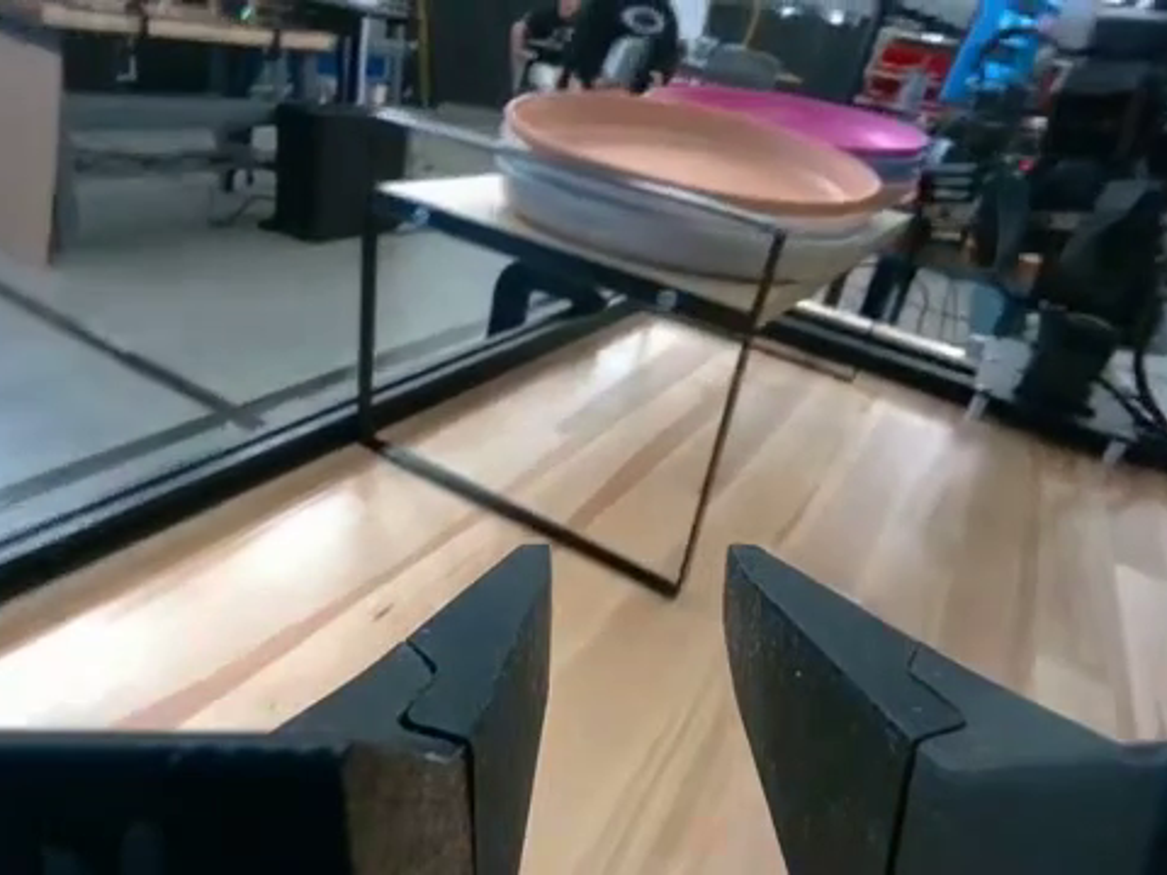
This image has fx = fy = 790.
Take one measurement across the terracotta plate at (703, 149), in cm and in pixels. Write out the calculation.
Real span: about 18.3 cm
Edge pixels: (519, 100), (878, 199)
Apparent span = sqrt((878 - 519)^2 + (199 - 100)^2) = 372 px
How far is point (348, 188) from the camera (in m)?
3.770
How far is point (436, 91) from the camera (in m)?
5.199
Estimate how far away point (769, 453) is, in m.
0.540
